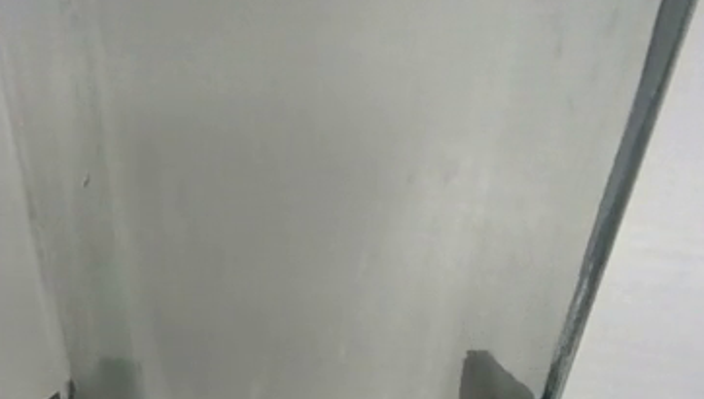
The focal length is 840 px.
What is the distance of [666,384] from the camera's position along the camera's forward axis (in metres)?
0.281

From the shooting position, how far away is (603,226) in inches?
11.48

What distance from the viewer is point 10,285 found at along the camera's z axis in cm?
28.3

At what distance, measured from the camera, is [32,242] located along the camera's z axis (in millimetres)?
286

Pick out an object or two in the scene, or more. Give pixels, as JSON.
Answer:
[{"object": "bottle", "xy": [331, 88]}]

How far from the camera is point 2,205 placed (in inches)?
11.36

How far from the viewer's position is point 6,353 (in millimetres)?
279
